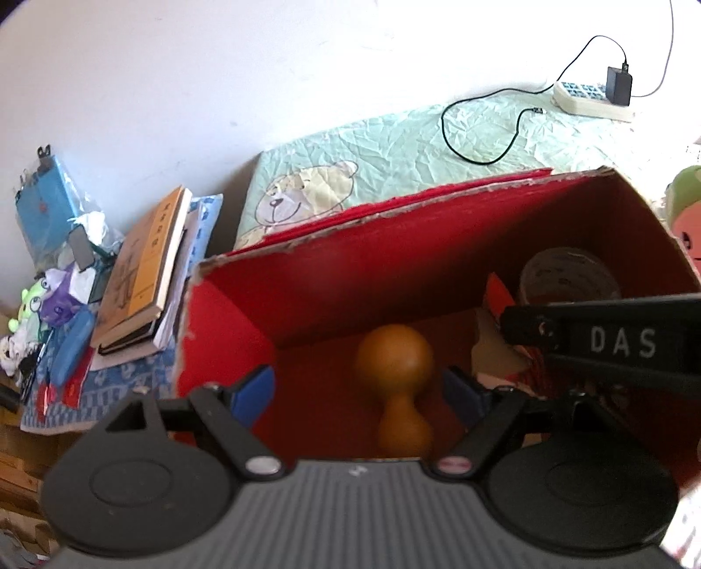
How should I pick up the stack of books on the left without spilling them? Support it from below with both hands
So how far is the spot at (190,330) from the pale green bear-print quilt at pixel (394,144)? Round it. About 41 centimeters
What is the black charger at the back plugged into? A white power strip
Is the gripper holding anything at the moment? No, its fingers are open and empty
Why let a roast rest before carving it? So it keeps its juices
